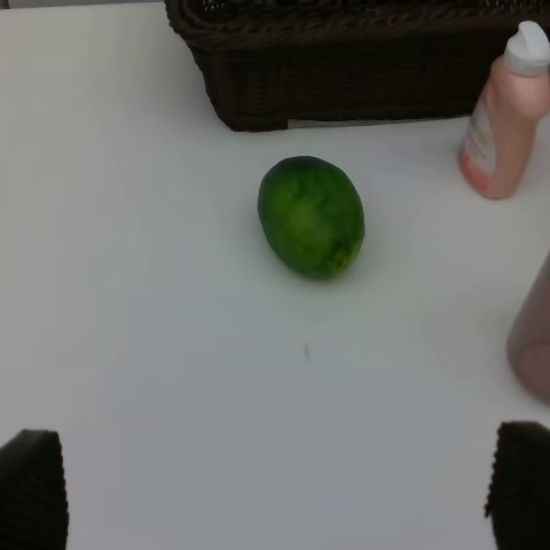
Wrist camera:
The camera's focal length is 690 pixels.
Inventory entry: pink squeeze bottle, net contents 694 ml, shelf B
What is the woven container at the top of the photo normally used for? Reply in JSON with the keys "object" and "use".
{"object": "basket", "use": "holding or carrying items"}
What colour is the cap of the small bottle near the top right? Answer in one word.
White
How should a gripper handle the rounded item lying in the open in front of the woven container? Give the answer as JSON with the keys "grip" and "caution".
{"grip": "close the fingers gently around its middle, on opposite sides", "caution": "avoid squeezing hard, and keep it from rolling away"}
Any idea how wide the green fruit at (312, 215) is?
about 67 millimeters
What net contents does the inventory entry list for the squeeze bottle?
694 ml
